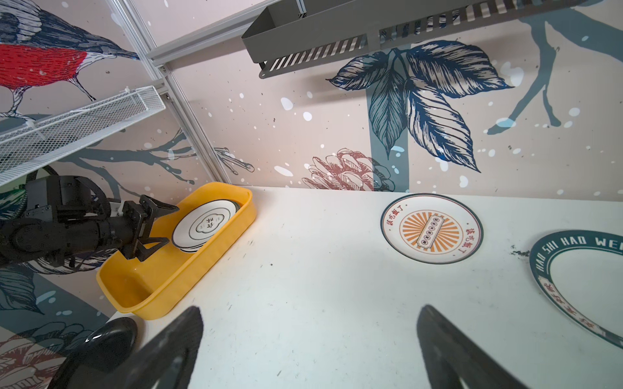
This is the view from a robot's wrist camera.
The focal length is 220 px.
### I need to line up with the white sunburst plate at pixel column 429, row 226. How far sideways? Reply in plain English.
The left/right gap between the gripper fingers and the white sunburst plate at pixel column 429, row 226 measures 248mm right.

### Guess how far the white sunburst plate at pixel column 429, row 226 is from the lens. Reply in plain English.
Relative to the camera, the white sunburst plate at pixel column 429, row 226 sits at a depth of 448mm.

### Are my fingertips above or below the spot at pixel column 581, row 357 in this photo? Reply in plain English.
In the photo, the fingertips are above the spot at pixel column 581, row 357.

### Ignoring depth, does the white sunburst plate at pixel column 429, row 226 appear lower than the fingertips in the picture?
No.

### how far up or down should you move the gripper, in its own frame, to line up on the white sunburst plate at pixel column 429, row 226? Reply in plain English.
The TCP, moving up or down in the tool frame to center on the white sunburst plate at pixel column 429, row 226, needs to go 174mm down.

